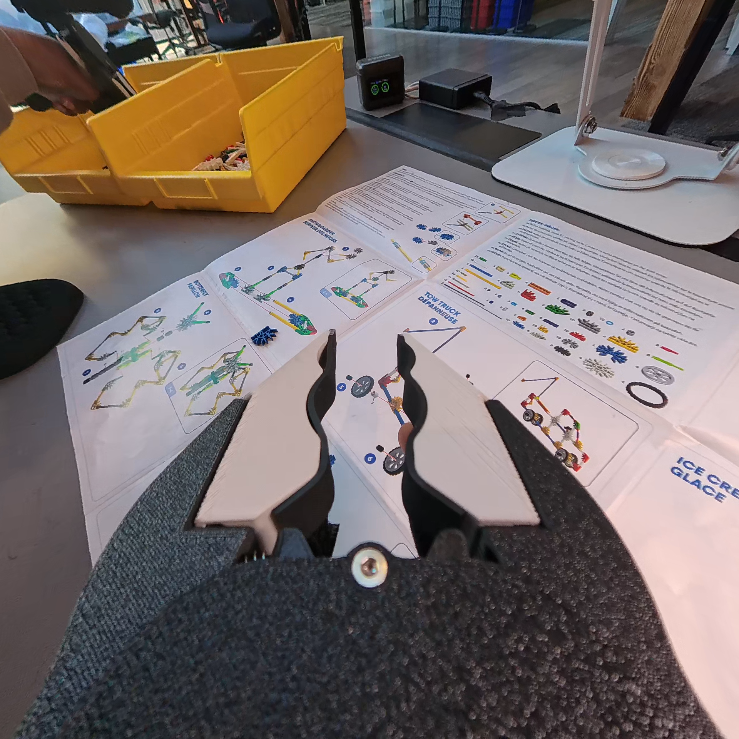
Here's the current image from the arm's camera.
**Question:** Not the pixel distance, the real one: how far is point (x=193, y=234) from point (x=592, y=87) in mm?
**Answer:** About 463 mm.

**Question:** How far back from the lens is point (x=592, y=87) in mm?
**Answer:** About 318 mm.

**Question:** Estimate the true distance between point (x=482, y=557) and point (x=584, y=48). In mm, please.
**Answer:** About 4348 mm.

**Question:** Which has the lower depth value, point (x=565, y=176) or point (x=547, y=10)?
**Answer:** Point (x=565, y=176).

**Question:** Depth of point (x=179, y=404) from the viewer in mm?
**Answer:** About 229 mm.

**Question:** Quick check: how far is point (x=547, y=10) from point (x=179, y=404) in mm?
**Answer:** About 5914 mm.

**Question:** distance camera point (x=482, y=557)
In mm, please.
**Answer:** About 63 mm.

